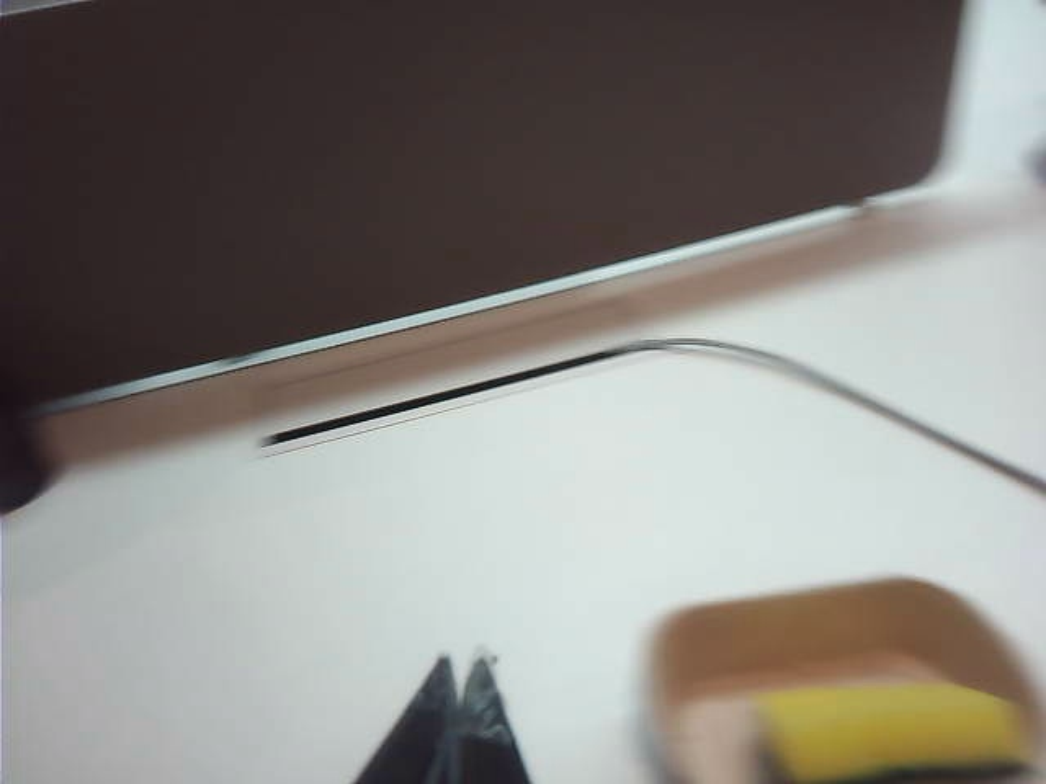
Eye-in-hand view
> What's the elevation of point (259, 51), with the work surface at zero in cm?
28.7
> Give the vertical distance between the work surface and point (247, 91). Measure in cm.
26.0
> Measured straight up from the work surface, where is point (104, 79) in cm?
28.8
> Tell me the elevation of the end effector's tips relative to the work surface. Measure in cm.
32.0
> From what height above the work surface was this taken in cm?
40.6
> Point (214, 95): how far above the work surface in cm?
26.1
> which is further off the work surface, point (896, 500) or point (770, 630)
point (770, 630)
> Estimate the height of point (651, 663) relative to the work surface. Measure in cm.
4.3
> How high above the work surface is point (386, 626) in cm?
0.0
